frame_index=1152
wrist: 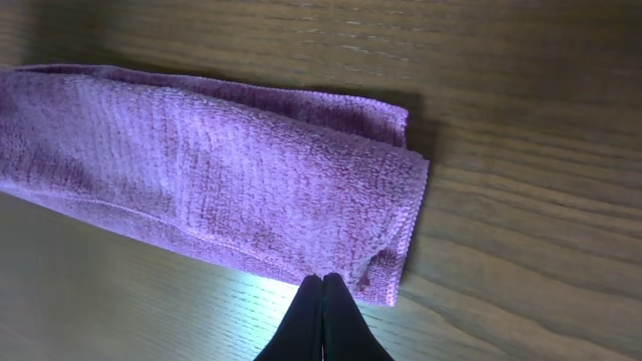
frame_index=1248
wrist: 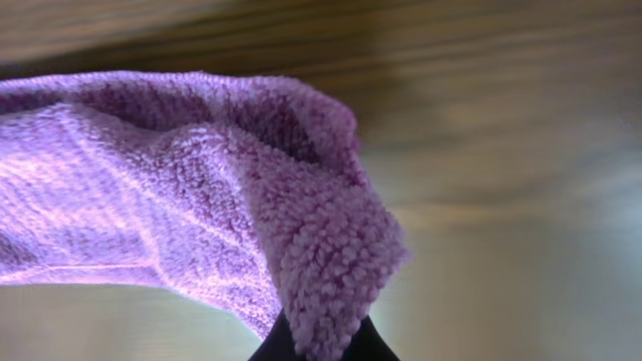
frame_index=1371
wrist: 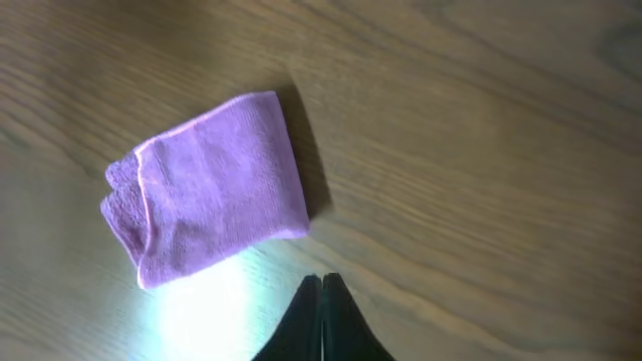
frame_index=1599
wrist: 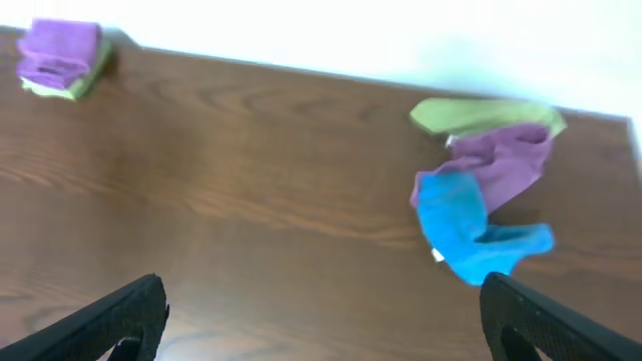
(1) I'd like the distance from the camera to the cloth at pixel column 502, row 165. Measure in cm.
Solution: Roughly 55.8 cm from the viewpoint.
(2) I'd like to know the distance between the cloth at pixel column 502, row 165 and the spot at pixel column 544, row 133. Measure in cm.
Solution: Around 9.9 cm, point to point.
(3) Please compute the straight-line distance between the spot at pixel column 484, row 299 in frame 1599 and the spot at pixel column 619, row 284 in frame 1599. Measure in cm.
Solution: Somewhere around 64.2 cm.
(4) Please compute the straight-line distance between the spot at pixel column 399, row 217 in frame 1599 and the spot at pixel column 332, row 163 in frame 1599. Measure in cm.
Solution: Around 15.6 cm, point to point.
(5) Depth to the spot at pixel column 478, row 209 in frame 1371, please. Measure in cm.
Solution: Looks like 26.3 cm.
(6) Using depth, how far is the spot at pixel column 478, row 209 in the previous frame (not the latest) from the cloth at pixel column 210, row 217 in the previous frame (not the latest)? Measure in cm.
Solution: About 21.6 cm apart.
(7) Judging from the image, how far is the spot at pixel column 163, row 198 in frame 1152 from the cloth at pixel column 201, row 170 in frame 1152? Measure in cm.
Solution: roughly 3.5 cm
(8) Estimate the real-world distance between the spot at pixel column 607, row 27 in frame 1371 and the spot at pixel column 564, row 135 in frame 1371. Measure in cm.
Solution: Estimated: 8.5 cm.
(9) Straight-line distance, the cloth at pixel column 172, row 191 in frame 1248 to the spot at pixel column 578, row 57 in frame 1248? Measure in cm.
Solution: It's about 16.6 cm.
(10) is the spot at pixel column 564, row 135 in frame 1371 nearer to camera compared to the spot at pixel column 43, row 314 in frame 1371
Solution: yes
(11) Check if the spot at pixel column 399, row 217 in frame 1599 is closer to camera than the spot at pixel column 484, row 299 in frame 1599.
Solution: no
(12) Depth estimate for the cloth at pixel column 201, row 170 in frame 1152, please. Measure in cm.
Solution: 18.4 cm, roughly.
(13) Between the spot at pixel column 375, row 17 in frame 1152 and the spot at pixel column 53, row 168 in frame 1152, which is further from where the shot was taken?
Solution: The spot at pixel column 53, row 168 in frame 1152.
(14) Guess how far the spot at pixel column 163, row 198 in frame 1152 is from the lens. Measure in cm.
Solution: It's roughly 19.8 cm from the lens.
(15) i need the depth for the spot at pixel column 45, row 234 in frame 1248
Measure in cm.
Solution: Approximately 16.3 cm.
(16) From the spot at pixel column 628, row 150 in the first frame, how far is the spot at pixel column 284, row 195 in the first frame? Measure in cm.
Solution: I'd say 15.6 cm.
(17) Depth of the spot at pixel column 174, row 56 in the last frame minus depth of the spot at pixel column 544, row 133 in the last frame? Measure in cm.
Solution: Approximately 14.4 cm.
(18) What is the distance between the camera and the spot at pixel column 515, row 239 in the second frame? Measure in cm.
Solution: Around 16.5 cm.
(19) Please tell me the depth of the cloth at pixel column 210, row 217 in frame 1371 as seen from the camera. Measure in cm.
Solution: It's 25.6 cm away.
